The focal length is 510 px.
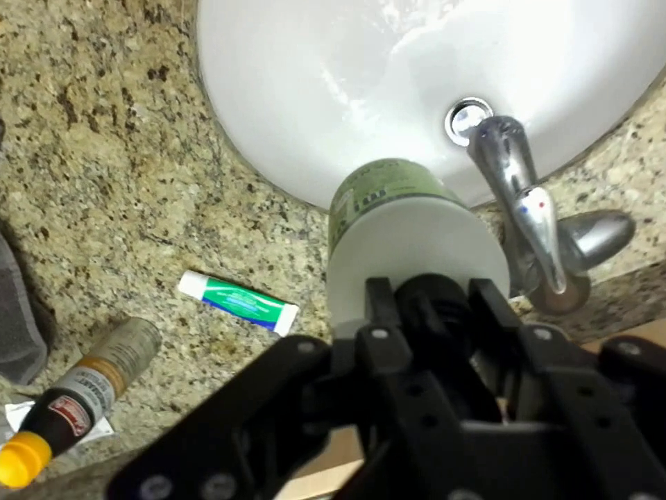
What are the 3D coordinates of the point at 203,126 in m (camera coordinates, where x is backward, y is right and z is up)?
(-0.462, -0.117, 0.111)

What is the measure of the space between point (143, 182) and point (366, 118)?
0.723 ft

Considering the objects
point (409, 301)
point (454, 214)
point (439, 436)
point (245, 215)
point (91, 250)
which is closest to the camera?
point (439, 436)

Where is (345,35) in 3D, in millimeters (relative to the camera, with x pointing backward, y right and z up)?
(-423, 11, 178)

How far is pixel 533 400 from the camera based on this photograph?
0.11m

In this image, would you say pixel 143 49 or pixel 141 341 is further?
pixel 141 341

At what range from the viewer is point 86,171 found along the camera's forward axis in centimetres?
49.4

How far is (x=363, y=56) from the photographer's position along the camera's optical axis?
427 millimetres

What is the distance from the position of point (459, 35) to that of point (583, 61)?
10.1 cm

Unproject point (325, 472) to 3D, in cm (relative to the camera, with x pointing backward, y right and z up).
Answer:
(-40.5, -0.6, -17.7)

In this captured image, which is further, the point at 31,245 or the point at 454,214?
the point at 31,245

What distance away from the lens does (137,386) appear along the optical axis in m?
0.58

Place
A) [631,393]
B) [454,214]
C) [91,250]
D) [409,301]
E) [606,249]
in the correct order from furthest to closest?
[91,250] > [606,249] > [454,214] > [409,301] > [631,393]

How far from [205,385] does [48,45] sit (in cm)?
36.7

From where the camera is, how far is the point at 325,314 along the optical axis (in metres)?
0.51

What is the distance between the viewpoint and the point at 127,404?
23.37 inches

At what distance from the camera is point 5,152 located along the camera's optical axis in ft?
1.64

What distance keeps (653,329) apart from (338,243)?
1.248 feet

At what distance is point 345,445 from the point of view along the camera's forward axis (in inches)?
16.52

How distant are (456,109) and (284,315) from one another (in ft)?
0.83

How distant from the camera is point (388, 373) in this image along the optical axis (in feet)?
0.34

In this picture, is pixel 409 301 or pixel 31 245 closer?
pixel 409 301

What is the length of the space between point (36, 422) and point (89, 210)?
0.20 m
